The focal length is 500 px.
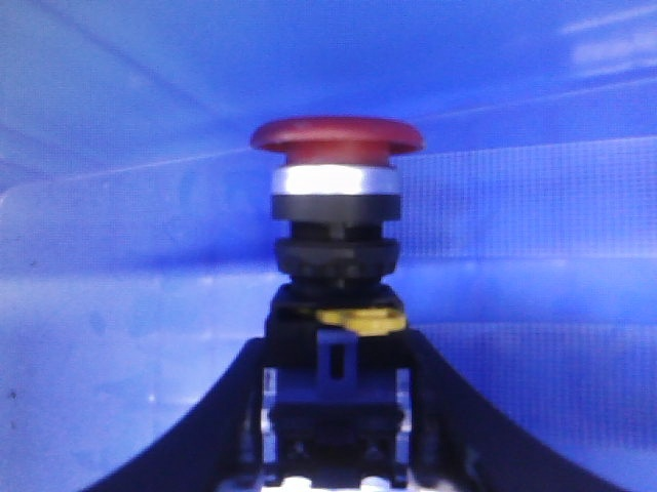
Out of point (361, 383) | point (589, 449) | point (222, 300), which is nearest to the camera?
point (361, 383)

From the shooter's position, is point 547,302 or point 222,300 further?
point 222,300

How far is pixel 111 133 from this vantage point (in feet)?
0.536

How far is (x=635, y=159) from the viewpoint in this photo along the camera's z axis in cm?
13.2

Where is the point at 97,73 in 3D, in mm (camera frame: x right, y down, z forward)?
(-57, -40, 127)

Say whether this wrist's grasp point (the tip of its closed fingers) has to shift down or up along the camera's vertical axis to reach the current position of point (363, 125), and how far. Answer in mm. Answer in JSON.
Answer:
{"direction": "up", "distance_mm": 53}

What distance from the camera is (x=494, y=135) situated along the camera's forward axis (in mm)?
145

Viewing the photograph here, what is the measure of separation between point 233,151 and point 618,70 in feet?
0.385

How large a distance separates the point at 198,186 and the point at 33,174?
0.238 ft

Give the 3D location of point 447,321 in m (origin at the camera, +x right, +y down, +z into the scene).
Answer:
(0.035, 0.025, 0.144)

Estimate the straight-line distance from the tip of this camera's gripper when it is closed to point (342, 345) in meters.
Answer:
0.025

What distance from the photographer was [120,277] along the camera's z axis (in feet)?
0.621

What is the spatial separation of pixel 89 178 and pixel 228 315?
84mm

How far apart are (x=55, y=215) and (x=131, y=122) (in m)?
0.075

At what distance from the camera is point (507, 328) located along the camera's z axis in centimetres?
13.8

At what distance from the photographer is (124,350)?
18.4cm

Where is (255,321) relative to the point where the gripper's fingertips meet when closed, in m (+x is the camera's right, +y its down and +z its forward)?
(-0.026, -0.003, 0.050)

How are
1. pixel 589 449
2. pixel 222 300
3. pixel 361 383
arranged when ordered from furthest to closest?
pixel 222 300, pixel 589 449, pixel 361 383

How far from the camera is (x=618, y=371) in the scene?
127 mm

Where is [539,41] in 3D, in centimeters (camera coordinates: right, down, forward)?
(4.9, -4.4, 11.6)

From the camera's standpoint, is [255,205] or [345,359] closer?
[345,359]

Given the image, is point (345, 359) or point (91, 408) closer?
point (345, 359)

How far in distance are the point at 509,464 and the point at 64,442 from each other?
6.93 inches

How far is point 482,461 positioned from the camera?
6.6 centimetres

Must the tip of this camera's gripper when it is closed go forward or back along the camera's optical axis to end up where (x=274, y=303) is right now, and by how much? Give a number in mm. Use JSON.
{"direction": "back", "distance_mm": 17}

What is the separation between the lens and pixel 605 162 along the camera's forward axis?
0.440ft

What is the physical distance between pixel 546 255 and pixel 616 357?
0.098 feet
